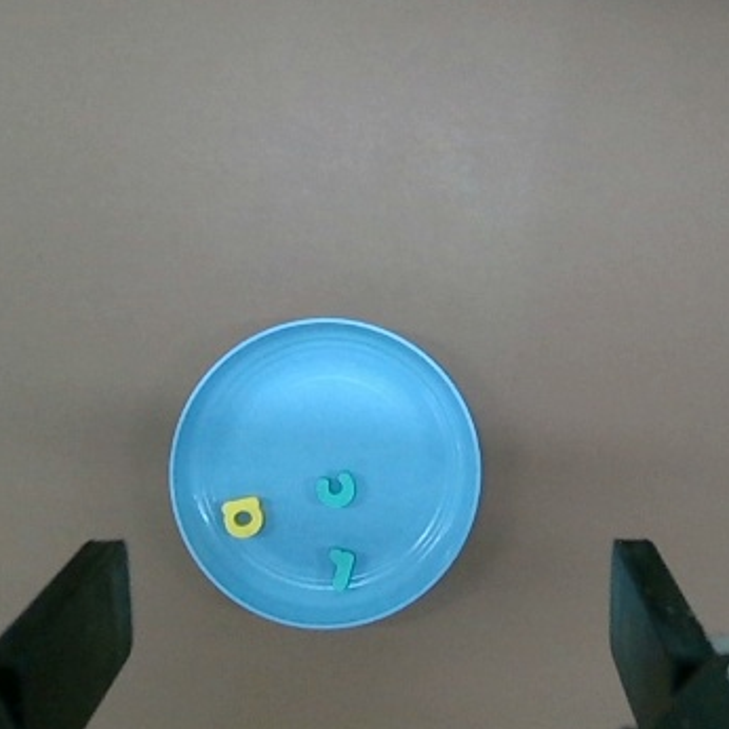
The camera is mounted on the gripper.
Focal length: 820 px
Input: I need to know whether the blue plate at (378, 409) is less than 20 cm from the hand's fingertips. True or false?
Output: false
